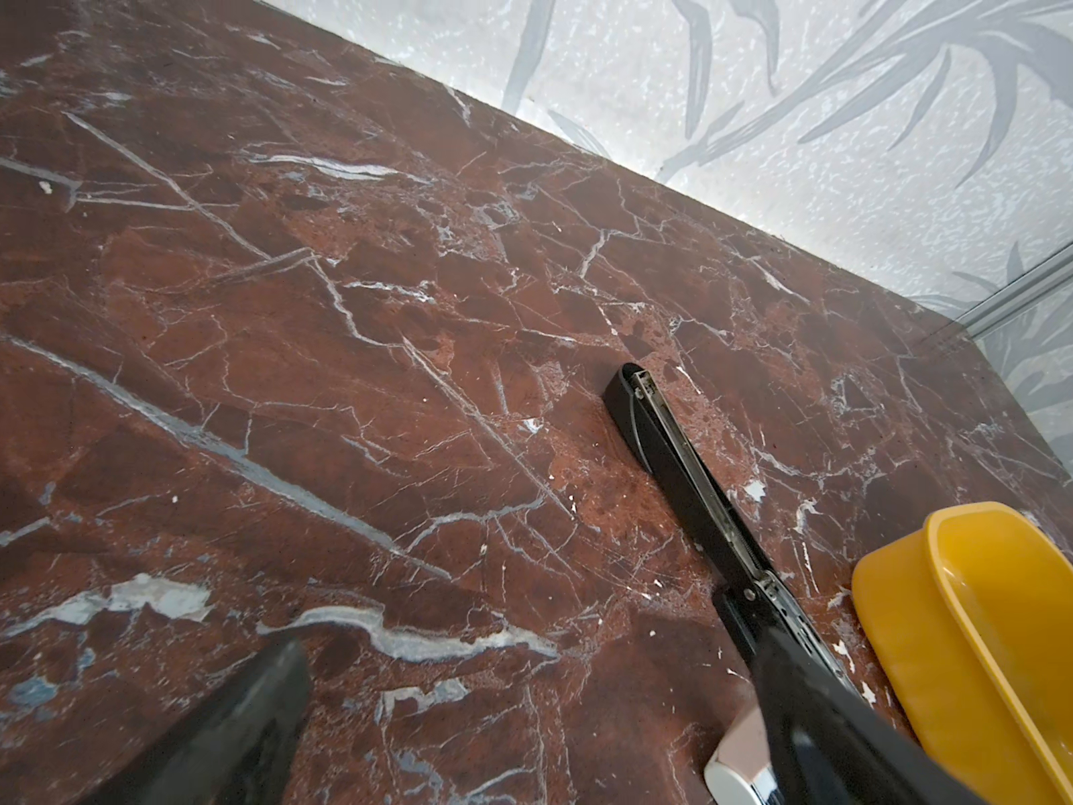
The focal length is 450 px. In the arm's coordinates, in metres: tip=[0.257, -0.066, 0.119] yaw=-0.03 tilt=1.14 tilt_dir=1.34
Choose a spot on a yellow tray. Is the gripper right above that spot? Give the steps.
Yellow tray: pixel (1017, 714)
Going straight down, the gripper lands at: (413, 710)
Offset right in the picture ≈ 0.276 m
Offset up in the picture ≈ -0.002 m
Picture right, in the arm's axes = (cos(yaw), sin(yaw)) = (cos(-0.03), sin(-0.03)) = (1.000, -0.030)
Picture up, in the arm's axes = (-sin(yaw), cos(yaw)) = (0.030, 1.000)
Move = offset right × picture right + offset up × picture up = 0.276 × (1.000, -0.030) + (-0.002) × (0.030, 1.000) = (0.276, -0.010) m
Goal = tip + move = (0.257, -0.066) + (0.276, -0.010) = (0.533, -0.076) m
Length of the move = √(0.276² + (-0.010)²) = 0.276 m
Lined up (within 0.02 m)? 0.276 ≥ 0.02, so no
